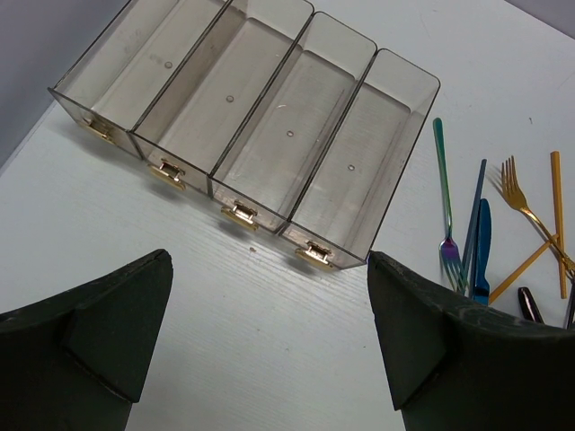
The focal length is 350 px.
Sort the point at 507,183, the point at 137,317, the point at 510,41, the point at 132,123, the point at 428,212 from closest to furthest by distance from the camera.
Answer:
1. the point at 137,317
2. the point at 132,123
3. the point at 428,212
4. the point at 507,183
5. the point at 510,41

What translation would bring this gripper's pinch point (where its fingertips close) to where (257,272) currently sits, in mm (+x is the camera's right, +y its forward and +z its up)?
(-19, 212, -38)

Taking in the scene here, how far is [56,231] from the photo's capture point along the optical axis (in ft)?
1.115

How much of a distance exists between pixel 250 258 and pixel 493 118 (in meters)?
0.365

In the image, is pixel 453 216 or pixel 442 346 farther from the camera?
pixel 453 216

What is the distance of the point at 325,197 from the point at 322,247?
0.078 m

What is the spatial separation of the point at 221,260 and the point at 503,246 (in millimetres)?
329

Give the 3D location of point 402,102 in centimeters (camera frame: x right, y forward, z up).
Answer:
(15.1, 43.6, 14.5)

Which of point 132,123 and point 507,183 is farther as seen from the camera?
point 507,183

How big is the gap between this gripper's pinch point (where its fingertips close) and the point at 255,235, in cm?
22.2

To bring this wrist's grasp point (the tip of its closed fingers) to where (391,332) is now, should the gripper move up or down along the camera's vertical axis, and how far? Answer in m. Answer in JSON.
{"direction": "down", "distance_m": 0.021}

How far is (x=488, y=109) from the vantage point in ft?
1.496

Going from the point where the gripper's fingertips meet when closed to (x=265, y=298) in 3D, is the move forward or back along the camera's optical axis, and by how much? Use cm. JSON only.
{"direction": "forward", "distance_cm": 20.8}

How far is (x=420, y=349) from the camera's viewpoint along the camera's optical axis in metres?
0.091

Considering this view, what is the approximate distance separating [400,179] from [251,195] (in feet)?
0.564

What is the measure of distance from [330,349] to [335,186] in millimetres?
174

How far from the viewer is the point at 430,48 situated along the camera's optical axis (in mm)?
464

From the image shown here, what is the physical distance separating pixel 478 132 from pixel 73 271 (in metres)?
0.491

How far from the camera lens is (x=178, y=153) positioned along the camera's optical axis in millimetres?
375

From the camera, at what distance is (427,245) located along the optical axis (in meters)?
0.398

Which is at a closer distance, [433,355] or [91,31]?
[433,355]

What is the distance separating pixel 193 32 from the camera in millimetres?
411

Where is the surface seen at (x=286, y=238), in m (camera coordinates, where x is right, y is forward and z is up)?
(0.005, 0.366, -0.020)

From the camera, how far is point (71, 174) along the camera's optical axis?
1.161 ft

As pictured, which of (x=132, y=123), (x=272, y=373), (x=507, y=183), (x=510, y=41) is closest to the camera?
(x=272, y=373)

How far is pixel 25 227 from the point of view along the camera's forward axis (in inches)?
13.23

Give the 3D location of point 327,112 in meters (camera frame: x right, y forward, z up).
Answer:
(0.055, 0.416, 0.126)
